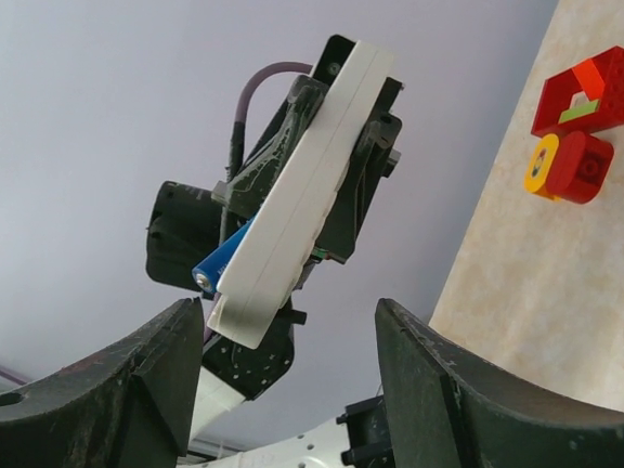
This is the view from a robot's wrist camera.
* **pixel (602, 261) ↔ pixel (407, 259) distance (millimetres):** 331
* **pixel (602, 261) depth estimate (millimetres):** 412
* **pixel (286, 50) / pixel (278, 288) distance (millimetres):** 575
